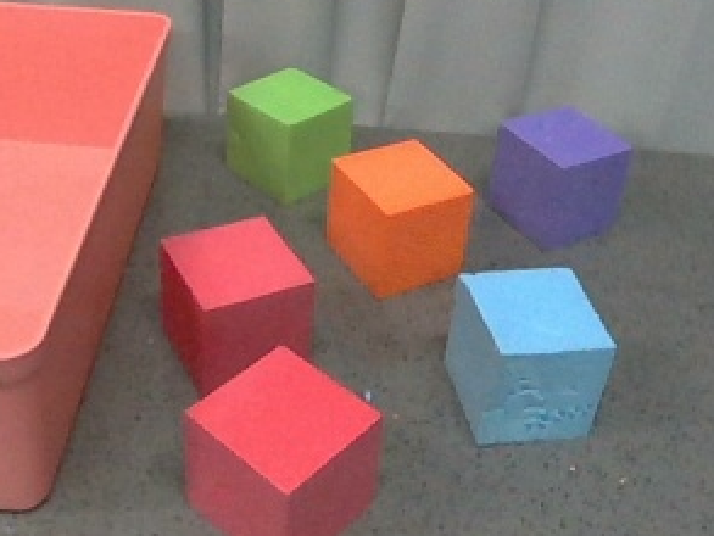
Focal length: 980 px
For point <705, 498> and point <508, 37>, which is farther from the camera?
a) point <508, 37>
b) point <705, 498>
Answer:
a)
distance camera point <3, 110>
a) 239.2cm
b) 155.4cm
c) 65.6cm
d) 101.0cm
Answer:
c)
What's the distance from my viewpoint to point <661, 220>?
a) 21.5cm
b) 66.4cm
c) 37.8cm
Answer:
b)
Point <583, 515> or point <32, 412>, which one's closer?
a) point <32, 412>
b) point <583, 515>
Answer:
a)
In this picture, how far from the camera is point <371, 130>?
a) 73.3cm
b) 34.8cm
Answer:
a)
Tell me the distance between point <705, 498> and point <661, 220>.
a) 111.4cm
b) 24.3cm
c) 52.0cm
d) 238.5cm
Answer:
b)
Distance from point <583, 515> to point <508, 37>?
a) 36.3cm
b) 65.2cm
Answer:
a)
